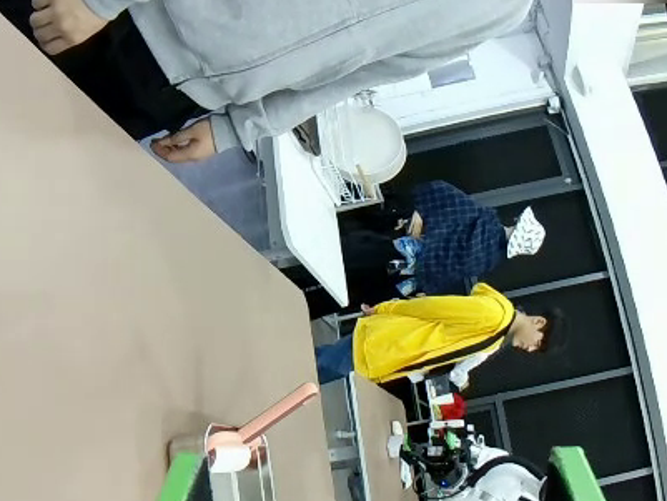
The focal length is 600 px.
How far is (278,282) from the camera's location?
3.894 feet

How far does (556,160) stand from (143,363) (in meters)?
5.35

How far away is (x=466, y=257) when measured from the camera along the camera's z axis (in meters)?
3.18

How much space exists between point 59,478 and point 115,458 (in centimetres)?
8.7

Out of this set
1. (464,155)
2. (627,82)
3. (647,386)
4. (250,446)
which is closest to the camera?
(250,446)

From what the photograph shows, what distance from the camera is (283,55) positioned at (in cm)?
79.2

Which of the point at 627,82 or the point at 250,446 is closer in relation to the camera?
the point at 250,446

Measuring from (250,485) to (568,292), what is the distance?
463.3cm

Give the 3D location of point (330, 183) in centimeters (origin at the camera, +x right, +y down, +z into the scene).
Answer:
(-1.2, -22.3, 201.5)

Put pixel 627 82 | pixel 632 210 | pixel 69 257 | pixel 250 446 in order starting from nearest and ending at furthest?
pixel 69 257 → pixel 250 446 → pixel 632 210 → pixel 627 82

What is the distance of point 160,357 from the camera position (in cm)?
66.8

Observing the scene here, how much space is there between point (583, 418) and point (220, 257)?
437.6 cm

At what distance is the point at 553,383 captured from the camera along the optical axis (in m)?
4.66

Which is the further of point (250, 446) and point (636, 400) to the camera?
point (636, 400)

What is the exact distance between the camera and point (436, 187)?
135.58 inches

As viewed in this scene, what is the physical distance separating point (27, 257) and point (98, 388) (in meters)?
0.14

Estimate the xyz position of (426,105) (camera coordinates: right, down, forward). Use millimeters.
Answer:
(909, -1445, 5853)

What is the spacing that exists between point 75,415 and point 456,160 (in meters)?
5.55

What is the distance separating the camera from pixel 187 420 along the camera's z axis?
2.265ft

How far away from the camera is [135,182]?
705 millimetres

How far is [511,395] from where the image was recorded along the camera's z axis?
15.573 ft

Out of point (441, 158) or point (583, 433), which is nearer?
point (583, 433)

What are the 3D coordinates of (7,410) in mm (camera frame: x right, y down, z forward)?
(-254, 118, 410)
